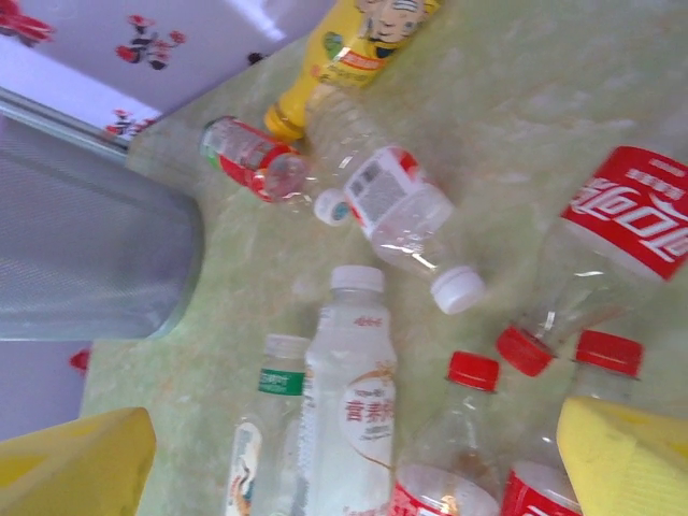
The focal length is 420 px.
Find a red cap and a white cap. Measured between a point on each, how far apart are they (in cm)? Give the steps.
Red cap: at (471, 370), depth ≈ 24.7 cm
White cap: at (457, 289), depth ≈ 26.4 cm
Offset in the image plane ≈ 4.7 cm
Depth offset = 26.4 - 24.7 = 1.7 cm
Straight-line distance = sqrt(offset in the image plane^2 + depth offset^2) = sqrt(4.7^2 + 1.7^2) = 5.0 cm
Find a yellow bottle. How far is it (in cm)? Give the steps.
Location: (361, 32)
Edge pixels: (316, 29), (371, 80)
Span in the image = sqrt((371 - 316)^2 + (80 - 29)^2) = 75 px
True span ≈ 6.5 cm
Depth = focal length * true span / span in the image = 420 * 6.5 / 75 = 36.4 cm
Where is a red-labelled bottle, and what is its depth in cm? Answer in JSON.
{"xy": [610, 359], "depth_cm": 21.1}
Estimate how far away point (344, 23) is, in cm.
34.8
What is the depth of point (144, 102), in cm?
68.6
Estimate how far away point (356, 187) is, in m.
0.311
